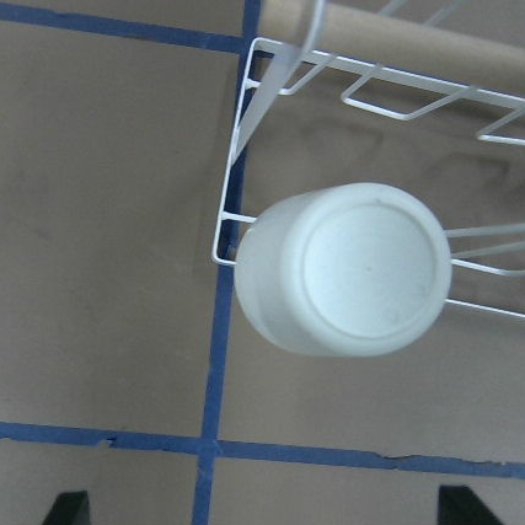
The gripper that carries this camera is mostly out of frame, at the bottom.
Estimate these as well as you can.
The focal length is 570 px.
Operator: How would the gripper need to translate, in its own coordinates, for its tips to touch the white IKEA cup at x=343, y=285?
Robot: 0.028 metres to the right; 0.058 metres up; 0.030 metres forward
